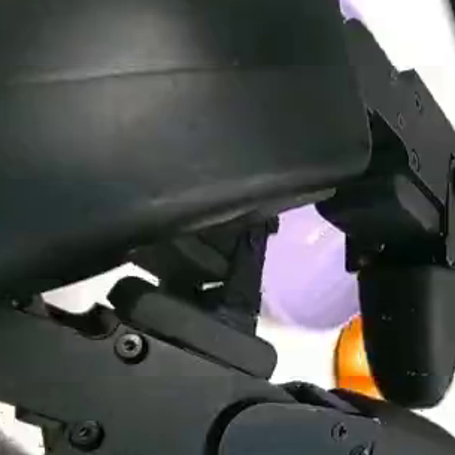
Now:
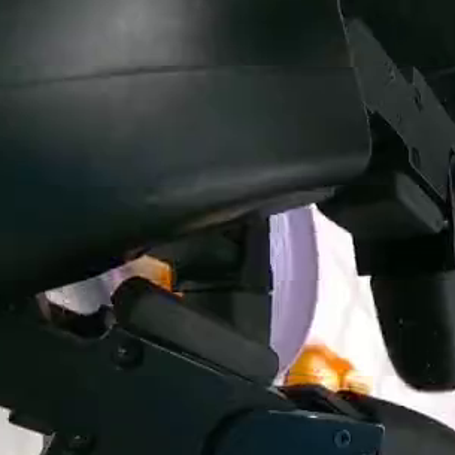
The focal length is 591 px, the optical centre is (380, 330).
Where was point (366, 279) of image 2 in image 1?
hidden
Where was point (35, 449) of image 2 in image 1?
hidden
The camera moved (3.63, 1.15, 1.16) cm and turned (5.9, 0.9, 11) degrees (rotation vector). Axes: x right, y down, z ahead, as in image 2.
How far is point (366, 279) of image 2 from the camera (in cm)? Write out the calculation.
Same point in image 1: hidden, so can't triangulate
Depth by eye ≈ 60.2 cm
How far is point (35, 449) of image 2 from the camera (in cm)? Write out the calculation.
Same point in image 1: hidden, so can't triangulate
Depth by eye ≈ 24.7 cm
